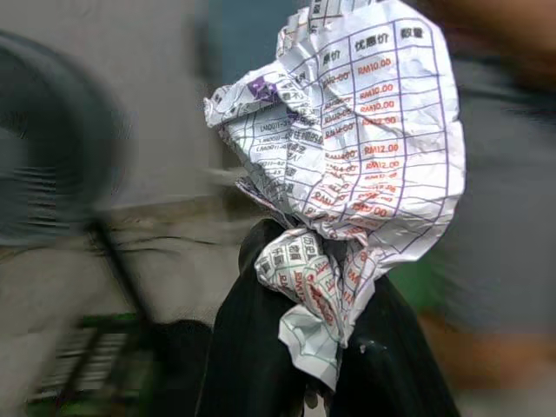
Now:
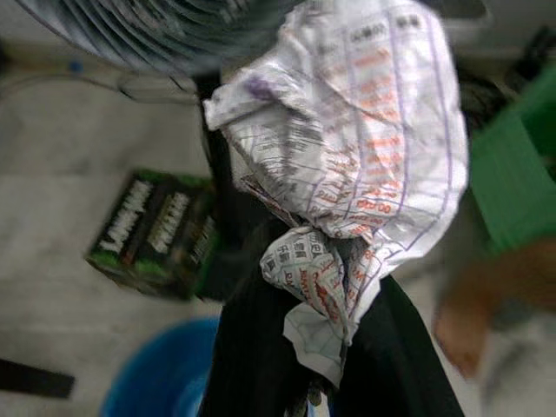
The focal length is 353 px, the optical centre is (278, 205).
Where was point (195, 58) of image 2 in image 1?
[58, 232]
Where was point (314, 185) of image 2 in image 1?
moved
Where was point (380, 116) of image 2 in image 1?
moved
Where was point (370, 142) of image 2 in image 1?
moved
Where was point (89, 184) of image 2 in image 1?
[51, 336]
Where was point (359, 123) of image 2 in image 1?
moved
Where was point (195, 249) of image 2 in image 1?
[129, 384]
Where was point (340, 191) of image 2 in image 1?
moved
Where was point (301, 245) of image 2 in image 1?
moved
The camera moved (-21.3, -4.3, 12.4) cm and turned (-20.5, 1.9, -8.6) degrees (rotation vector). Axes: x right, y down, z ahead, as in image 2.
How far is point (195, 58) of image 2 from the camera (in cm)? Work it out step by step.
In image 1: (58, 232)
Lens distortion: small
Corrected for the turn = (58, 232) rotated by (20.5, -1.9, 8.6) degrees = (37, 65)
Disparity in x = 37 − 195 = -158 px
Pixels from centre = 37 − 278 = -241 px
Depth = (focal length × move right − pixels from centre × move ahead) ÷ disparity = (353 × (-21.3) − (-241) × 12.4) ÷ (-158) = (-7518.9 − (-2988.4)) ÷ (-158) = -4530.5 ÷ (-158) = 28.7 cm
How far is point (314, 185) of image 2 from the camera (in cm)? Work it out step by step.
In image 1: it moved, so can't triangulate
Estimated depth ≈ 6.7 cm
